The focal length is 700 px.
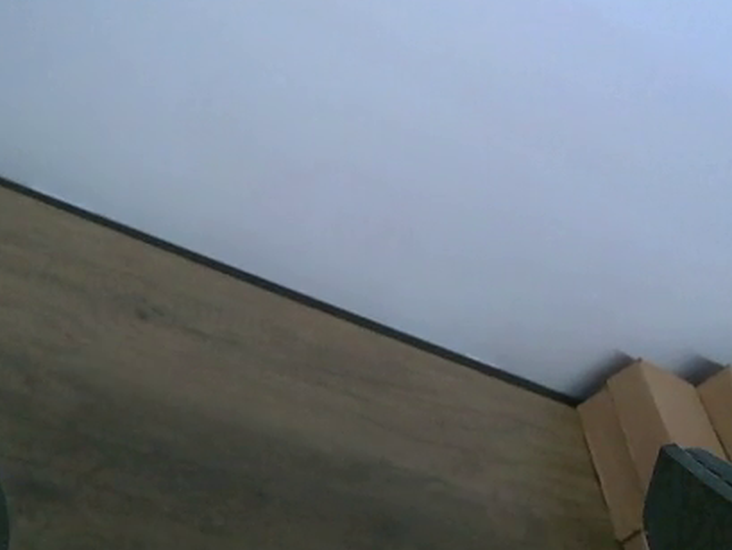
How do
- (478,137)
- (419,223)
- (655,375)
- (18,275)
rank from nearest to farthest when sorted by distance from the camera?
(18,275) → (478,137) → (419,223) → (655,375)

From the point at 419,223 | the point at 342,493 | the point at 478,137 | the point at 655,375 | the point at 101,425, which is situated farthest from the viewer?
the point at 655,375

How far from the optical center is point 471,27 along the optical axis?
60.3 cm

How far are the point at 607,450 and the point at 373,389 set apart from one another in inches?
12.37

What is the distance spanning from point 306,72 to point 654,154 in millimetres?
358

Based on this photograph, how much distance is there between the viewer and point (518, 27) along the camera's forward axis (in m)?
0.607

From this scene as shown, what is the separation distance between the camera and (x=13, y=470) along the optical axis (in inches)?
18.79

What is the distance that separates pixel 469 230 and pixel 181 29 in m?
0.358

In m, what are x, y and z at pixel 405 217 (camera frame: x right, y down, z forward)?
(0.040, -0.061, 0.737)

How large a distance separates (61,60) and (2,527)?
0.583 meters

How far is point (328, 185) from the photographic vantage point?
0.702 metres

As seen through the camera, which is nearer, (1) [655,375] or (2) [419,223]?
(2) [419,223]

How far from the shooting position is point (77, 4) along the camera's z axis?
0.557m

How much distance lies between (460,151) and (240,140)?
0.214 m

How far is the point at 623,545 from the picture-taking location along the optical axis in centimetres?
78.8

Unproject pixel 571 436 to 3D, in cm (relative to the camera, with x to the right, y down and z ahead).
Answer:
(24.9, 19.5, 88.0)

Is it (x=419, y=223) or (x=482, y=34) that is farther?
(x=419, y=223)

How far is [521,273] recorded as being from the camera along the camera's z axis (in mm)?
806

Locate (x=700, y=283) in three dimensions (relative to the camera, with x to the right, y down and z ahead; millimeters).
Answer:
(389, 9, 841)

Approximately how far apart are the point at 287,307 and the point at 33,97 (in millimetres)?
323

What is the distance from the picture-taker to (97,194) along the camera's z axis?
684 mm

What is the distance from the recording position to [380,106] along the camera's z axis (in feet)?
2.122

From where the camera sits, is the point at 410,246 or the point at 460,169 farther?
the point at 410,246
